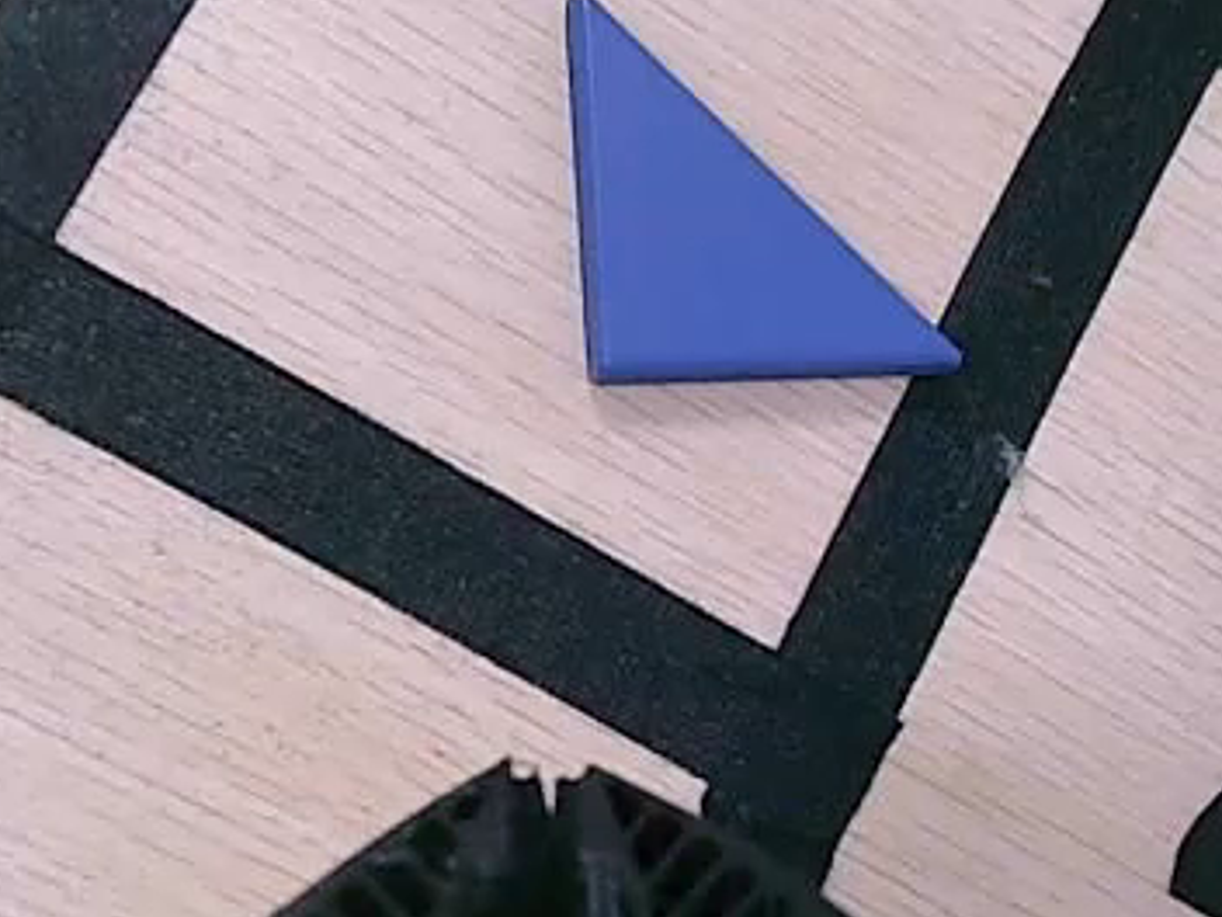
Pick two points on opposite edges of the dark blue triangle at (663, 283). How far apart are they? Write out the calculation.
Physical size ≈ 3.3 cm
Endpoints: (588, 362), (771, 172)
Size in pixels = √((771 − 588)² + (362 − 172)²) = 264 px
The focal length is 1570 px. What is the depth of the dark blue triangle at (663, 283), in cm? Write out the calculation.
Distance = focal length × physical size / size in pixels = 1570 × 3.3 / 264 = 19.6 cm
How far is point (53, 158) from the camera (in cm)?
18.6
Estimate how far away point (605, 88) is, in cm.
19.2
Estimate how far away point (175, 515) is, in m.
0.19
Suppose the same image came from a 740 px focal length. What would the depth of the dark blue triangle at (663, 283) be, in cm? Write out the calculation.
Distance = focal length × physical size / size in pixels = 740 × 3.3 / 264 = 9.2 cm
